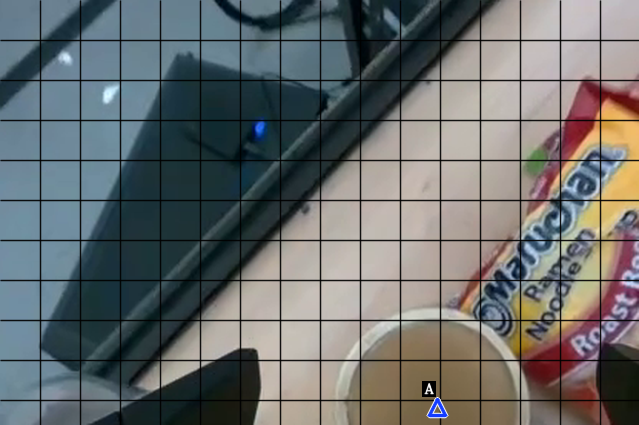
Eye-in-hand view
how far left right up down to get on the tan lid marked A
It needs 0.7 cm to the right and 3.2 cm down.
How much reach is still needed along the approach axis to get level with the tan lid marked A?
The tan lid marked A is 3.0 cm ahead.
